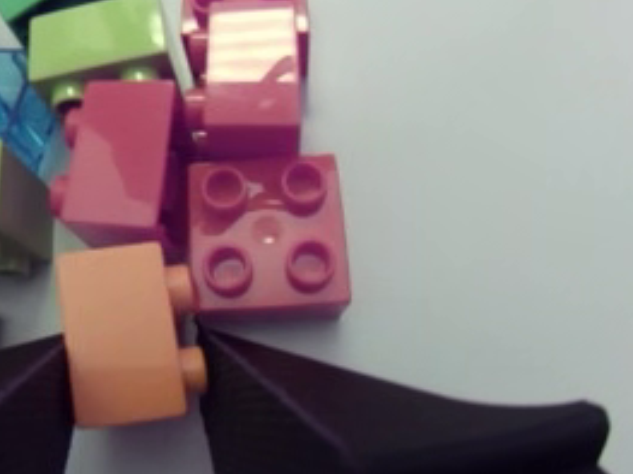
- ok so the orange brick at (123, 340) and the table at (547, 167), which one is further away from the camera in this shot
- Of the two, the orange brick at (123, 340) and the table at (547, 167), the farther is the table.
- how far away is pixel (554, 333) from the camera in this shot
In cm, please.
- The distance between the lens and pixel (554, 333) is 12.6 centimetres.
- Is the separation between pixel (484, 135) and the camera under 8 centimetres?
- No.
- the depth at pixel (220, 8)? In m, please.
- Seen from the camera, pixel (220, 8) lies at a depth of 0.110 metres.
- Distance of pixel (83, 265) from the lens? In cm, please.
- The camera sees pixel (83, 265) at a depth of 8.9 centimetres.
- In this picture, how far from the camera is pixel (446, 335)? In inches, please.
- The range from the camera to pixel (446, 335) is 4.9 inches.
